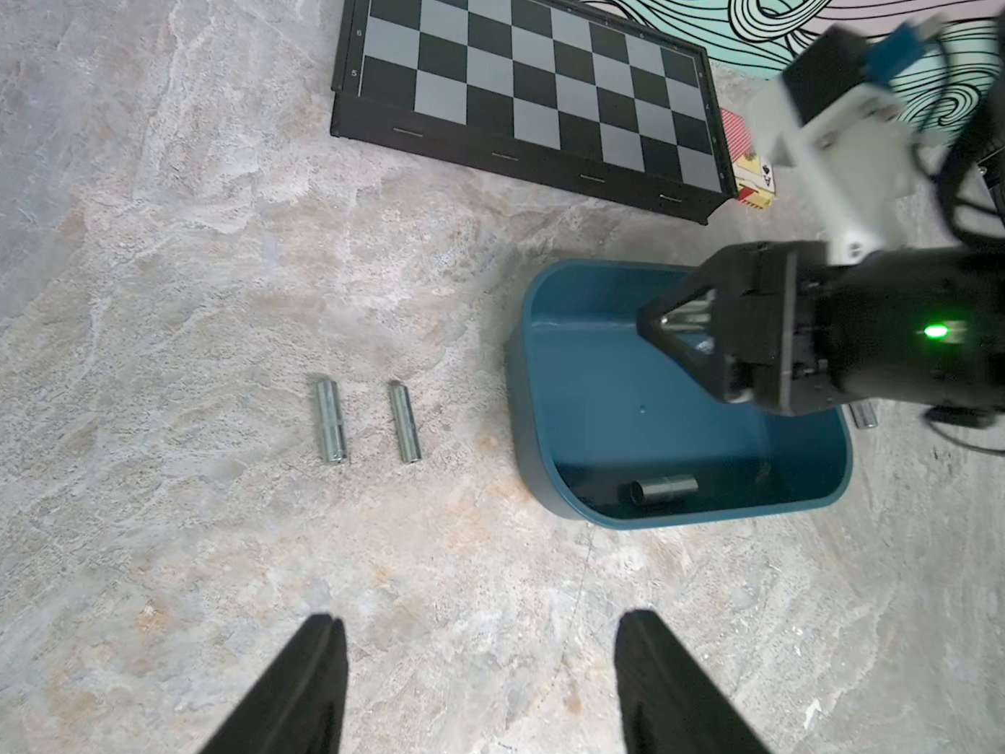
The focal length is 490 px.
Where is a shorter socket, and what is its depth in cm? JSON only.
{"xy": [325, 392], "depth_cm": 29.5}
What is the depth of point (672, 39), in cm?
49.1
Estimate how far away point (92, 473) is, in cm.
25.7
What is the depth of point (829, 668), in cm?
34.6
